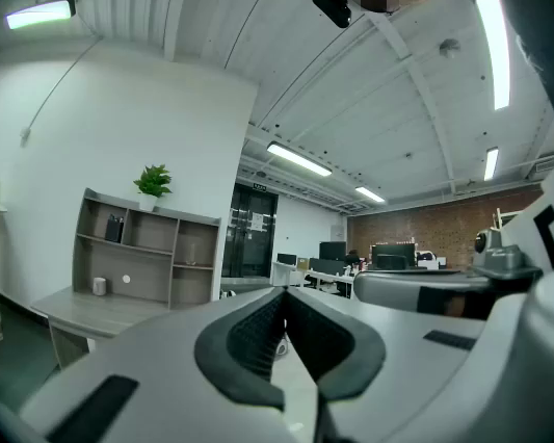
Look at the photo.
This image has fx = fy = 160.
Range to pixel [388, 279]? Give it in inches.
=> 3.7 in
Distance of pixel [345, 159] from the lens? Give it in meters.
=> 2.724 m
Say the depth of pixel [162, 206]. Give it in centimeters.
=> 90.0 cm
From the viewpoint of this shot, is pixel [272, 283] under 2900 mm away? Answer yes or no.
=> no
